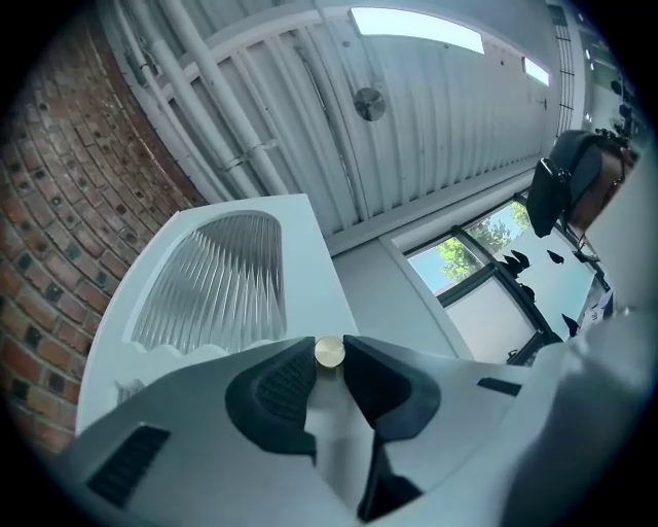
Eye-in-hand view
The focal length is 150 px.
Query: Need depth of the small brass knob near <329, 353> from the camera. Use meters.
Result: Close to 0.102 meters.
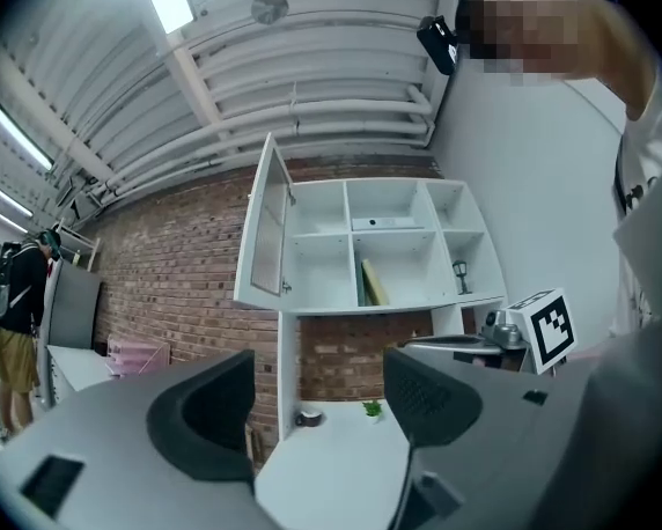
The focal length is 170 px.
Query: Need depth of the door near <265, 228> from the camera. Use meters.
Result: Close to 0.535 meters.
